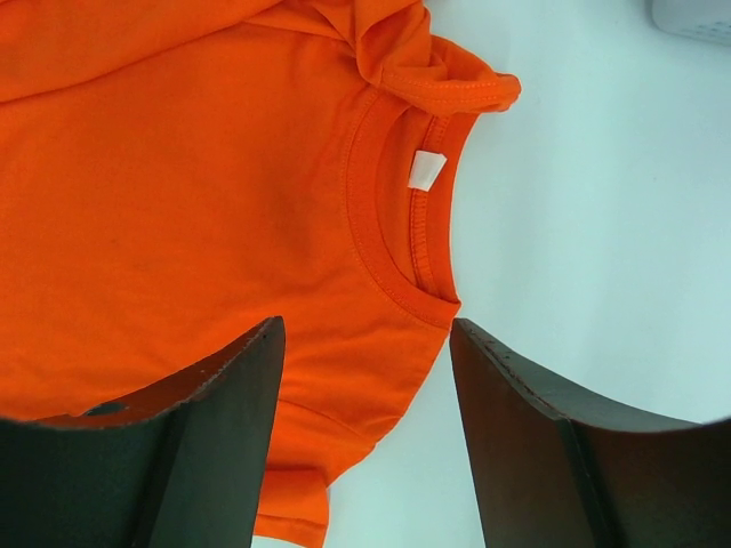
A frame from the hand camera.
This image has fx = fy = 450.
The range from the camera to the collar located at <393, 230> is 306 millimeters.
The segment joining pixel <661, 351> and the collar located at <393, 230> has a length of 247 millimeters.
Pixel <191, 46> lies at roughly 279 millimeters from the camera.
The z-distance from the camera to pixel <661, 351> is 361 millimeters.
In this photo, of pixel <159, 467> and pixel <460, 338>, the one closer to the camera is pixel <159, 467>.
Looking at pixel <89, 375> and pixel <609, 313>, the camera sits closer to pixel <89, 375>.
Relative to the camera, pixel <433, 214> sits at a depth of 309 millimeters.
